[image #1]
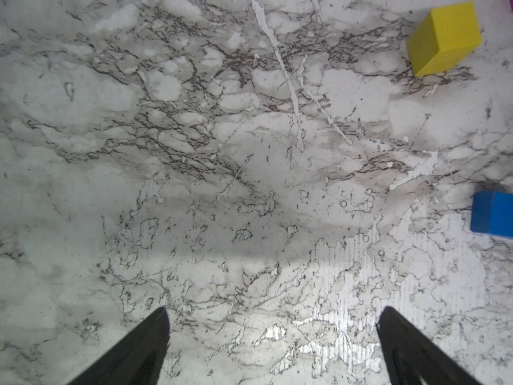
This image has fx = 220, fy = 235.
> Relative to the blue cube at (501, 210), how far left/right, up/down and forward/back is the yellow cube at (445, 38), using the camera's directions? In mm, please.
Left 45 mm, up 112 mm, back 6 mm.
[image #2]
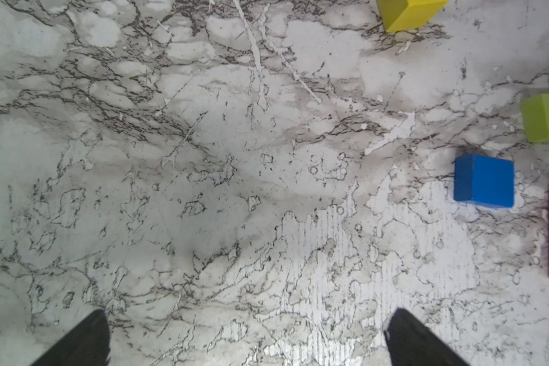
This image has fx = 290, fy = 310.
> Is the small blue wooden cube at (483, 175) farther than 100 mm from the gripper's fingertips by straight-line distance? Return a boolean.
True
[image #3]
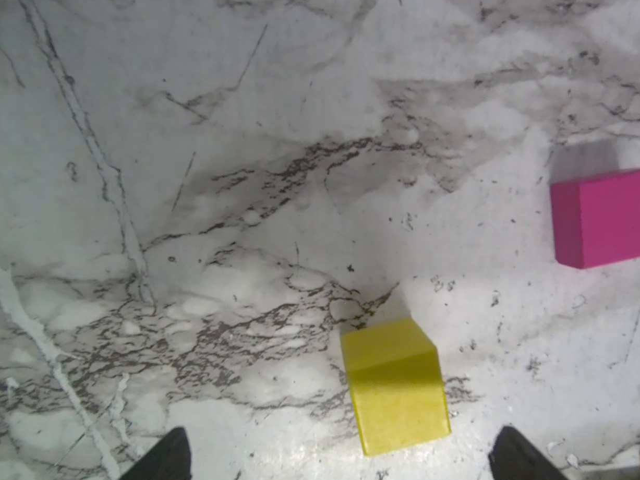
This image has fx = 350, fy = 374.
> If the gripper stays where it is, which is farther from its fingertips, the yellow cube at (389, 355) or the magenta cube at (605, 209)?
The magenta cube.
